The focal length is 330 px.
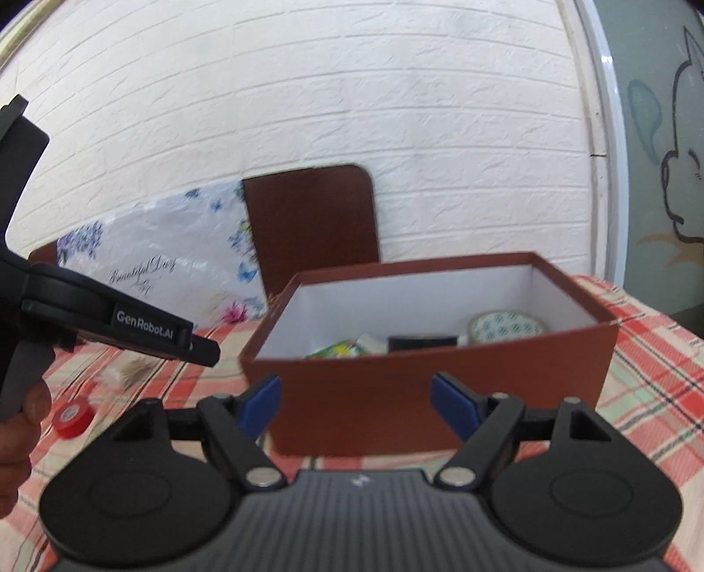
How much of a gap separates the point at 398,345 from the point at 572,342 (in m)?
0.18

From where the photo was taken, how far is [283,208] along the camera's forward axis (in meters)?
0.50

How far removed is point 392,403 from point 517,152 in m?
0.53

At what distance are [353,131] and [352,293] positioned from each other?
290mm

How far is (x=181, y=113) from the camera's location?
44.0 centimetres

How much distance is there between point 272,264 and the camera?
523 mm

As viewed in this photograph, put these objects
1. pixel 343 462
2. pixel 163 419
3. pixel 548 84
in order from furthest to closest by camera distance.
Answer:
pixel 548 84 → pixel 343 462 → pixel 163 419

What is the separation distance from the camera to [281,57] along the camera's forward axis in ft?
1.39

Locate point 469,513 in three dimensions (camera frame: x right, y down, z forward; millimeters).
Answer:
(18, 36, 45)

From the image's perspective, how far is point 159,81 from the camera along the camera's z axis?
1.344 ft

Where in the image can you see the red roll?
(73, 416)

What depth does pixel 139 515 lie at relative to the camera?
0.123ft

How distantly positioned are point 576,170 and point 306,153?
0.53m

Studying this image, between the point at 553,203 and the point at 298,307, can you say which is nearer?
the point at 298,307

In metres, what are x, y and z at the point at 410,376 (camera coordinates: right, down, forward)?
(0.031, 0.046, 0.200)

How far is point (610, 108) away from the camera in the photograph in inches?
17.22

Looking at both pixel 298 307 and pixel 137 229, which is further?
pixel 137 229

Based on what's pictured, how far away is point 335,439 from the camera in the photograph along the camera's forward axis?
23.4 cm
